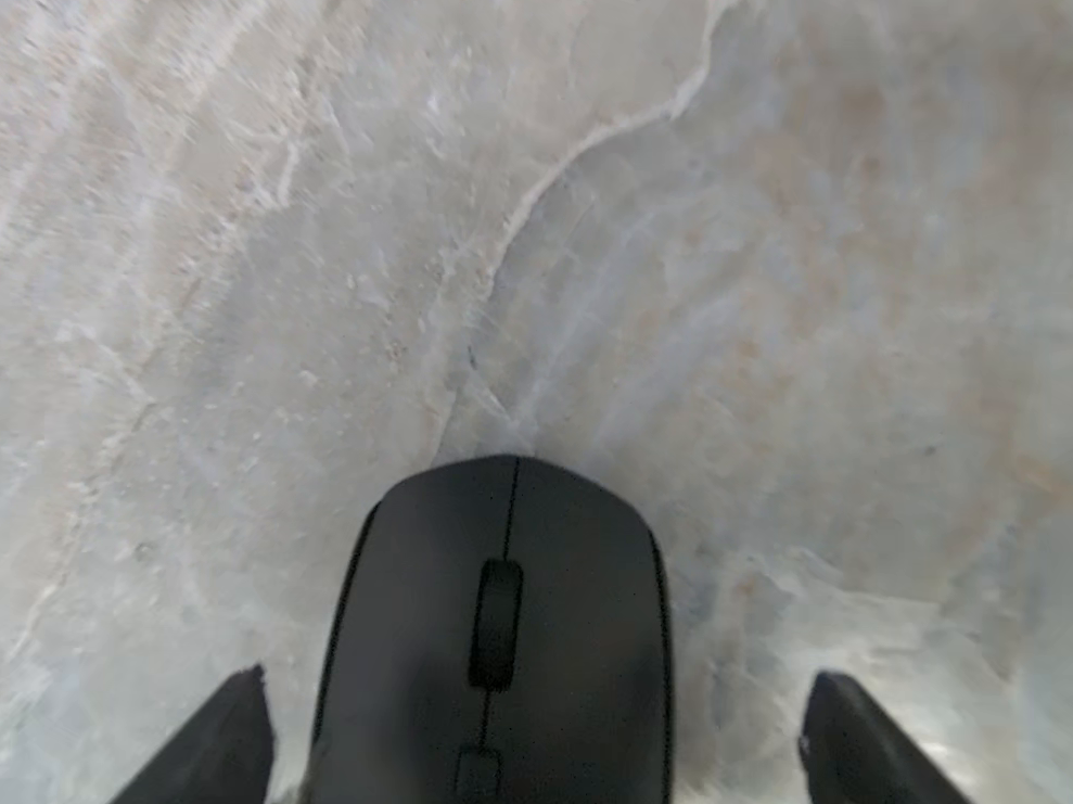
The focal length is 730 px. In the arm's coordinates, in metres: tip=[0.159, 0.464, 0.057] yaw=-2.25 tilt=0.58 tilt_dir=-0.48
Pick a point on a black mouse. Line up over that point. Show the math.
Black mouse: at (487, 791)
Where the gripper would land: (576, 668)
Gap right in the picture ≈ -0.012 m
Gap up in the picture ≈ -0.015 m
Picture right, in the arm's axes = (cos(yaw), sin(yaw)) = (cos(-2.25), sin(-2.25)) = (-0.628, -0.778)
Picture up, in the arm's axes = (-sin(yaw), cos(yaw)) = (0.778, -0.628)
Move = gap right × picture right + gap up × picture up = -0.012 × (-0.628, -0.778) + (-0.015) × (0.778, -0.628) = (-0.004, 0.019) m
Target = tip + move = (0.159, 0.464) + (-0.004, 0.019) = (0.155, 0.483) m
Distance to move = √((-0.004)² + 0.019²) = 0.019 m
Lined up already (within 0.02 m)? 0.019 < 0.02, so yes
